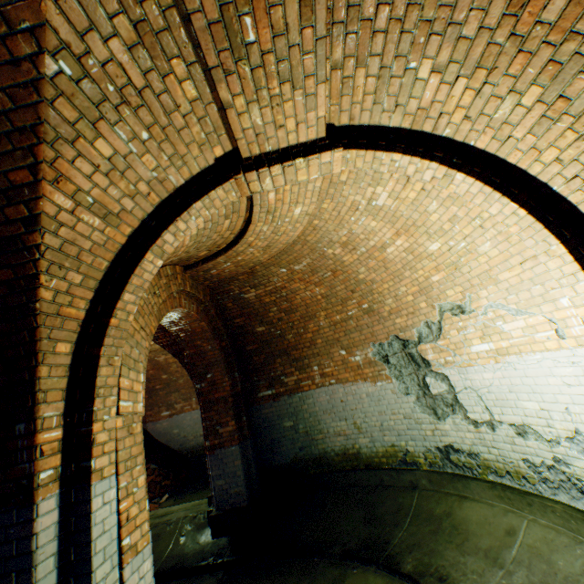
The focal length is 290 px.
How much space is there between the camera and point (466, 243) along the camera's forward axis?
3.48 metres

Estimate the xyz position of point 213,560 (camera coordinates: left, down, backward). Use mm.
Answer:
(1307, 4501, -4891)

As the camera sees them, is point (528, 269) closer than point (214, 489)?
Yes

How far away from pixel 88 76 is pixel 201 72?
71cm

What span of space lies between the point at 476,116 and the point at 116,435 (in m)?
4.01

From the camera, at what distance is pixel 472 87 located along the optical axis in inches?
84.4

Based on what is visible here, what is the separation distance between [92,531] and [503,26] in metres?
4.35

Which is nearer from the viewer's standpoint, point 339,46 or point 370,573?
point 339,46

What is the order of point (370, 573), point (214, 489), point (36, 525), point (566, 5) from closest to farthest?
point (566, 5) < point (36, 525) < point (370, 573) < point (214, 489)

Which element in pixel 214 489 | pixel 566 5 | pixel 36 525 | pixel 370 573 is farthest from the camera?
pixel 214 489

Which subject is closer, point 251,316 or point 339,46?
point 339,46

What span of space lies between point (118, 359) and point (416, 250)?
389 cm

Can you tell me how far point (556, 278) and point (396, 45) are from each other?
2283 millimetres

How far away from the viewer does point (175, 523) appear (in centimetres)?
607

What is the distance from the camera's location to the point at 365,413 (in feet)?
19.2

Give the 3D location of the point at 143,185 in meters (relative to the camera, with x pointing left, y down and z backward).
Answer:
(1.27, -0.91, -2.50)

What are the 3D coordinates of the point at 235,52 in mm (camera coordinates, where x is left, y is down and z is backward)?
(363, -1549, -1889)

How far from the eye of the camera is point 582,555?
2.86m

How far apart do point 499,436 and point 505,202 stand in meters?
3.20

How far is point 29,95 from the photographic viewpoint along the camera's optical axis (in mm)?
1635

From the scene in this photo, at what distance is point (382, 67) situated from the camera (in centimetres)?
221

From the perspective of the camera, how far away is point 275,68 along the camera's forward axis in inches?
80.4

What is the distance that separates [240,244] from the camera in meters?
4.37
